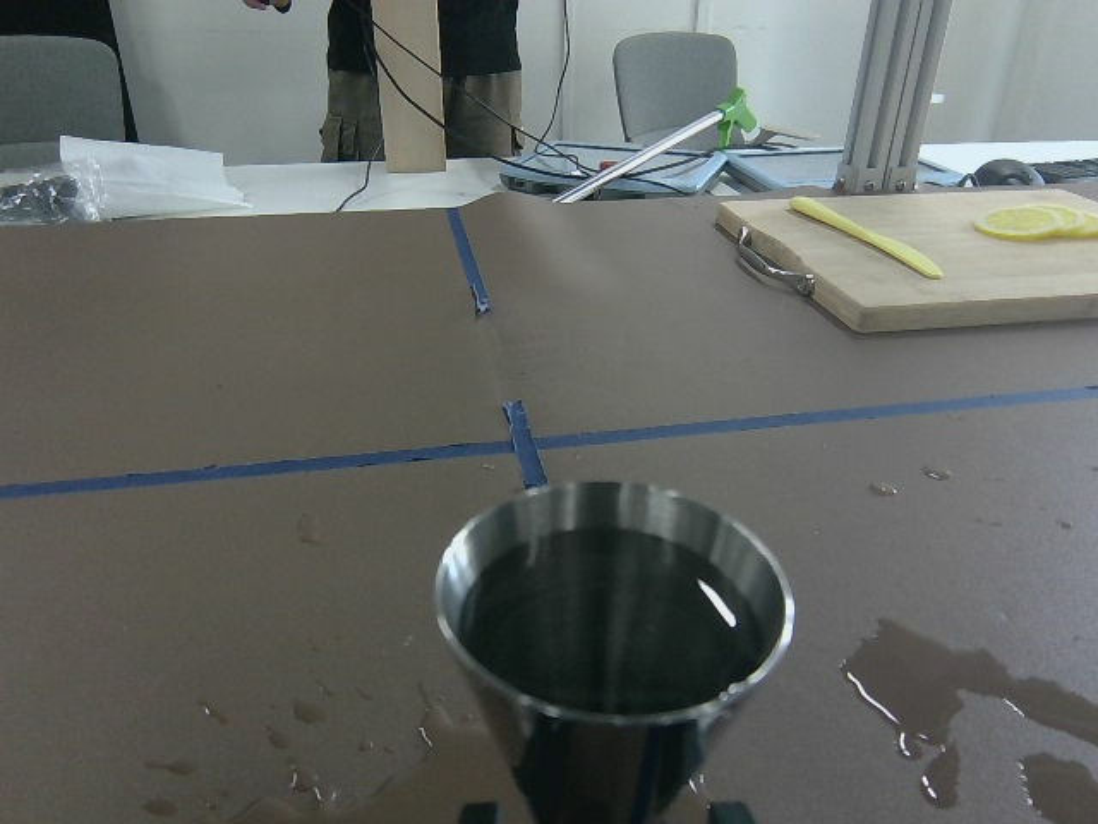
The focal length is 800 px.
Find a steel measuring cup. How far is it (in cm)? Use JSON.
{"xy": [613, 689], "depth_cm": 15.0}
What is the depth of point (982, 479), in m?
0.34
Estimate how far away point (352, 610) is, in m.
0.27
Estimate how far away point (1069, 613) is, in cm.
27.1
